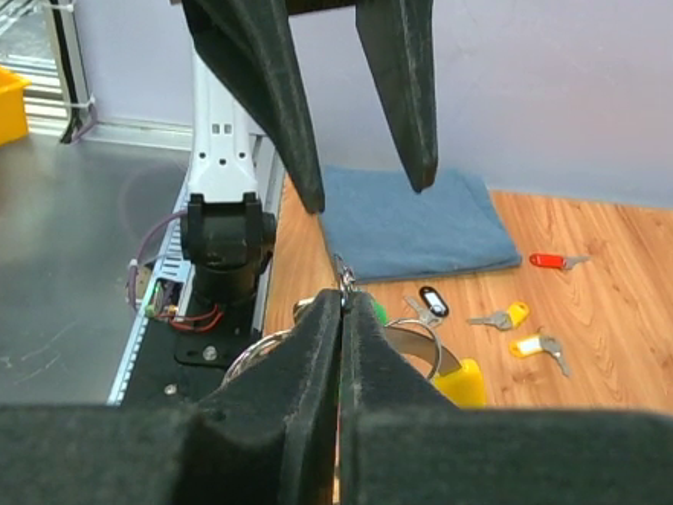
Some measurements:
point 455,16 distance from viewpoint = 74.6 cm
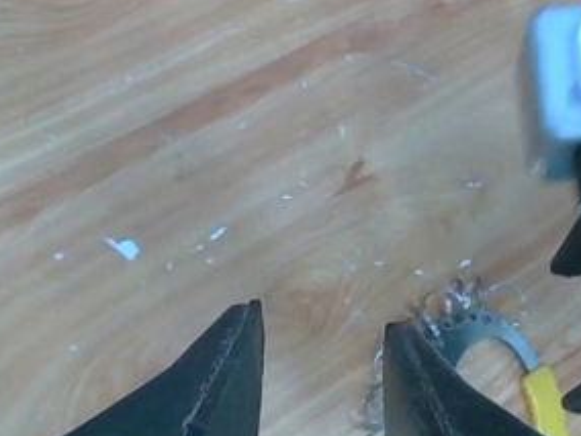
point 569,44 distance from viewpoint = 19.6 cm
